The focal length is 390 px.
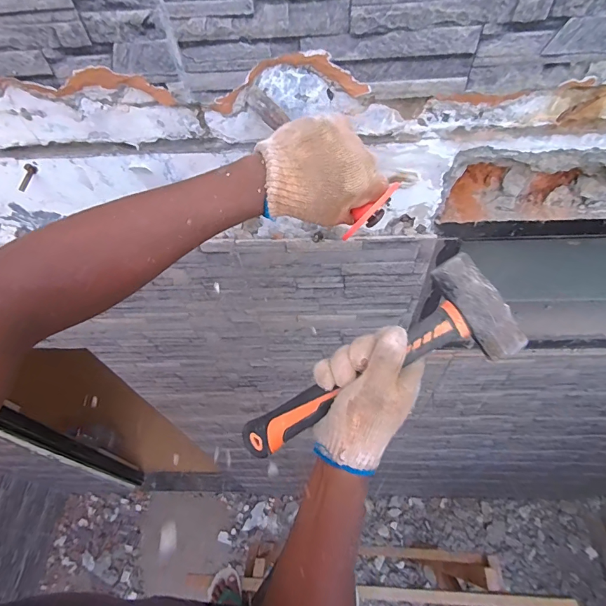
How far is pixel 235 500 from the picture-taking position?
2.426 meters

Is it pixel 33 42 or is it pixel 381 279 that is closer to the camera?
pixel 33 42

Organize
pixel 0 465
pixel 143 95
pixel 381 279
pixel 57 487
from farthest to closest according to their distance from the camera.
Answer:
pixel 57 487, pixel 0 465, pixel 381 279, pixel 143 95

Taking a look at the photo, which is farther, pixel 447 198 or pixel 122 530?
pixel 122 530

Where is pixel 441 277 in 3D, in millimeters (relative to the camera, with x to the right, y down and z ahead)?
(131, -24, 367)

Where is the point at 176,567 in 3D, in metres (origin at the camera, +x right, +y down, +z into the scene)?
(-0.748, 1.561, 2.287)

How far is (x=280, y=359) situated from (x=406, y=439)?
2.540 feet

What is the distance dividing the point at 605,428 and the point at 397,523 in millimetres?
1475

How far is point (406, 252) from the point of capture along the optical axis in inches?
22.21

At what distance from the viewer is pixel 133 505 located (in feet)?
8.064

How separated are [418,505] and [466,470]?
0.720 meters

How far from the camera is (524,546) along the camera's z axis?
2.201 metres

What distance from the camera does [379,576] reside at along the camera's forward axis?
2.206m

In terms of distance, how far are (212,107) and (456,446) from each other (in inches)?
57.12

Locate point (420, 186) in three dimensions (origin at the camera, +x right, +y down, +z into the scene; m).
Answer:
(0.148, -0.147, 0.490)

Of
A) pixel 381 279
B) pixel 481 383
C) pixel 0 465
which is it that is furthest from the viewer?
pixel 0 465

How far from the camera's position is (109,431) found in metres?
2.520

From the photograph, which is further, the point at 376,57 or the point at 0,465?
the point at 0,465

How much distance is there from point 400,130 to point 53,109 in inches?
14.92

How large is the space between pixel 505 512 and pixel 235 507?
5.293 feet

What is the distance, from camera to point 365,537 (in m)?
2.303

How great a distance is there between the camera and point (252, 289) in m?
0.656

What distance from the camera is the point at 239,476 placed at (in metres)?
2.457
